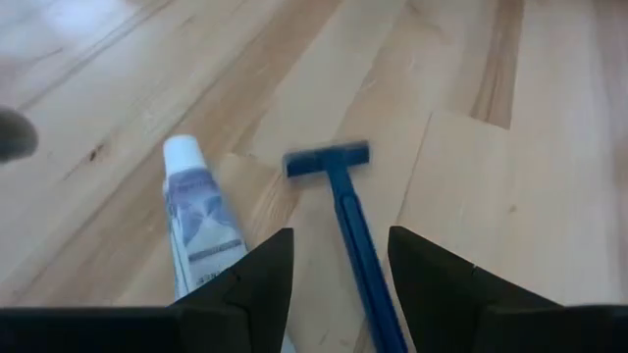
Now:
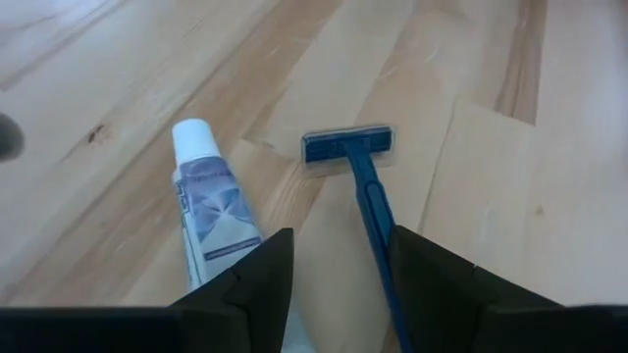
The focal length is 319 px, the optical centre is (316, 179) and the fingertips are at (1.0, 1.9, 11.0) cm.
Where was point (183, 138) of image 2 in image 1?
[172, 153]
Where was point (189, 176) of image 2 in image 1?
[177, 186]
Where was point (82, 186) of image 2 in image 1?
[83, 200]
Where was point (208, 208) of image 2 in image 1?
[192, 214]
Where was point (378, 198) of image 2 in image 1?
[353, 209]
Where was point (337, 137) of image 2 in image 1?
[316, 152]
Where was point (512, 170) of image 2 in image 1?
[487, 172]
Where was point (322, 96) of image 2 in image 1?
[305, 111]
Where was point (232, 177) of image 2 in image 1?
[215, 186]
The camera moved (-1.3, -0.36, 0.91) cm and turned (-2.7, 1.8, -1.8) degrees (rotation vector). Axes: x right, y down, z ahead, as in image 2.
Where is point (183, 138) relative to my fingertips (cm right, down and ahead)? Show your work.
Match in image 1: (172, 153)
Lens distortion: small
Corrected for the turn = (172, 153) rotated by (2.7, -1.8, 1.8) degrees = (160, 133)
Shift in x = 160 - 183 = -23 px
Pixels from centre = 160 - 316 = -156 px
Depth = (focal length × move right - pixels from centre × move ahead) / shift = (319 × (-1.3) - (-156) × 0.91) / (-23) = (-414.7 - (-141.96)) / (-23) = -272.74 / (-23) = 11.9 cm
Right of the camera = (x - centre x) × depth / focal length = (183 - 316) × 11.9 / 319 = -5.0 cm
Down from the camera = (y - centre y) × depth / focal length = (138 - 179) × 11.9 / 319 = -1.5 cm
Offset = (right, down, depth) - fingertips = (-5.0, -1.5, 11.9) - (1.0, 1.9, 11.0) = (-6.0, -3.4, 0.9) cm
Between the fingers? no
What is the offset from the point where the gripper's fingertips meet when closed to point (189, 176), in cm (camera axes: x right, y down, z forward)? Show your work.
Match in image 1: (177, 186)
Lens distortion: small
Corrected for the turn = (177, 186) rotated by (2.7, -1.8, 1.8) degrees = (165, 166)
Shift in x = 165 - 189 = -24 px
Pixels from centre = 165 - 316 = -151 px
Depth = (focal length × move right - pixels from centre × move ahead) / shift = (319 × (-1.3) - (-151) × 0.91) / (-24) = (-414.7 - (-137.41)) / (-24) = -277.29 / (-24) = 11.6 cm
Right of the camera = (x - centre x) × depth / focal length = (189 - 316) × 11.6 / 319 = -4.6 cm
Down from the camera = (y - centre y) × depth / focal length = (176 - 179) × 11.6 / 319 = -0.1 cm
Offset = (right, down, depth) - fingertips = (-4.6, -0.1, 11.6) - (1.0, 1.9, 11.0) = (-5.6, -2.0, 0.6) cm
Between the fingers? no
